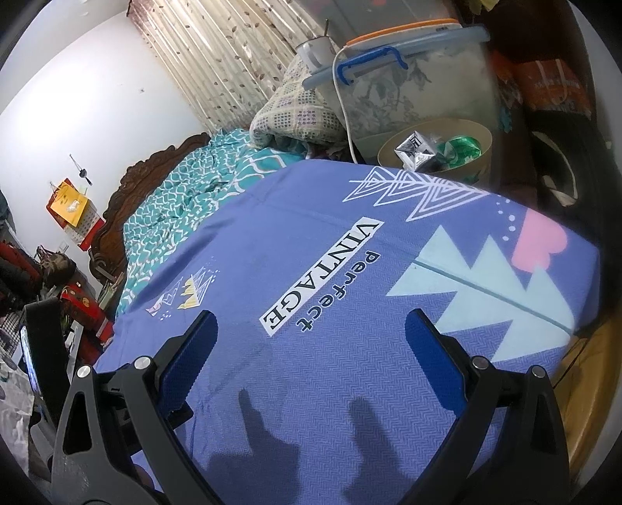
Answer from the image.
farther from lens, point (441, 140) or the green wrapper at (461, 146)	point (441, 140)
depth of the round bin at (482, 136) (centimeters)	30
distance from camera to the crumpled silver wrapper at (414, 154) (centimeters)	29
